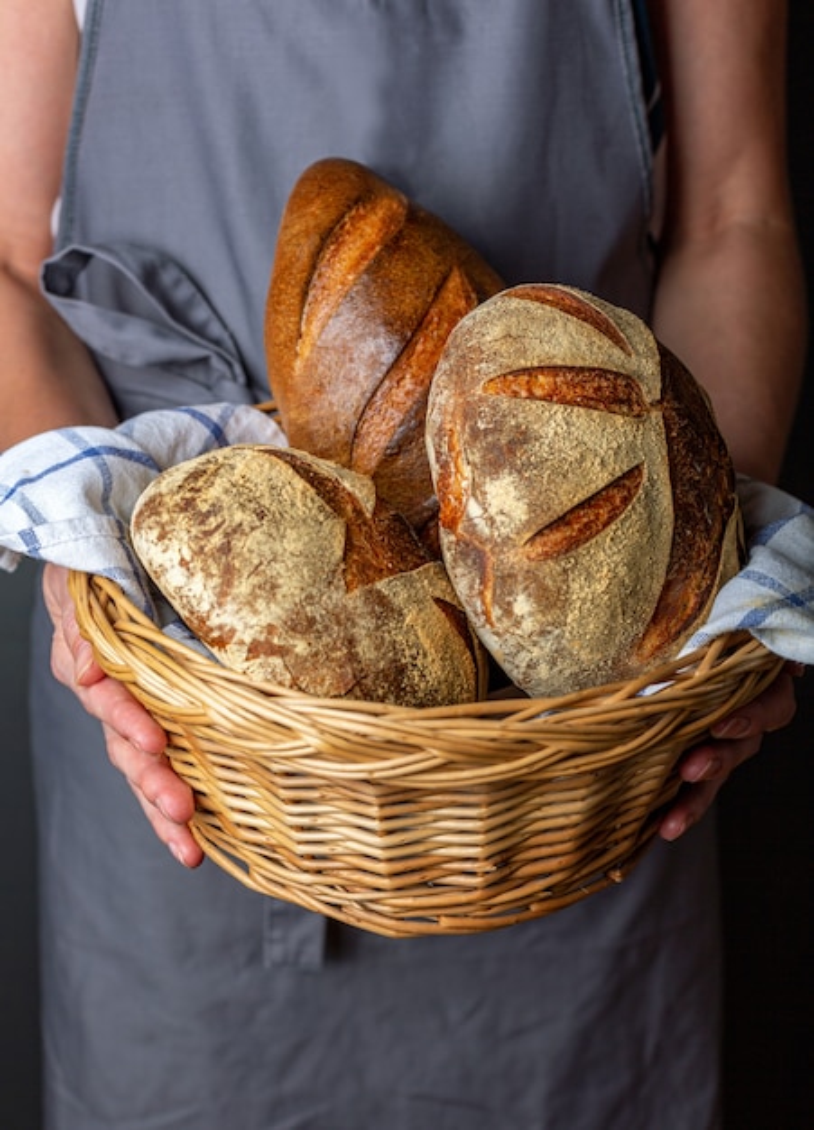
Set the gripper width for the bread loaf located at <576, 488>: how wide is it? (in m) Leave out the unit. 0.157
For this image, determine the depth of the wicker basket located at <423, 778>. (in m) Leave out the unit. 0.925
Depth to the bread loaf located at <576, 488>, please. (in m) Leave out the unit. 0.996
